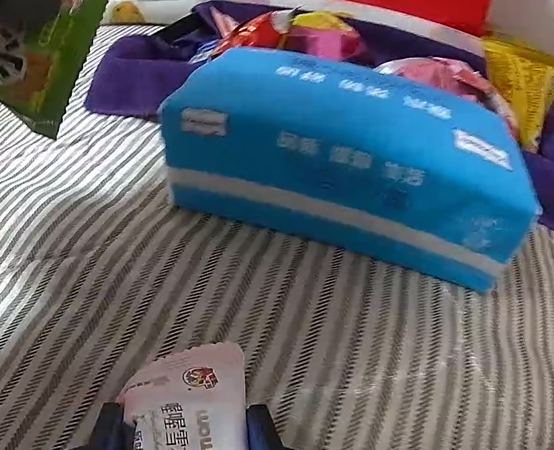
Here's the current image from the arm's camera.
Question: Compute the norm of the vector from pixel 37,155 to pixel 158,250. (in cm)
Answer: Best guess: 13.0 centimetres.

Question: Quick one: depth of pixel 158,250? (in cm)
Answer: 17.3 centimetres, roughly.

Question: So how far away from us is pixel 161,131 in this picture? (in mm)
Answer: It's about 166 millimetres away.

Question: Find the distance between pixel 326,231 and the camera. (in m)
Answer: Looks like 0.181 metres.

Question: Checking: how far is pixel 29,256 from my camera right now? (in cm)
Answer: Estimated at 16.5 centimetres.

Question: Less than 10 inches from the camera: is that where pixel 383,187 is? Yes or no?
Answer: Yes

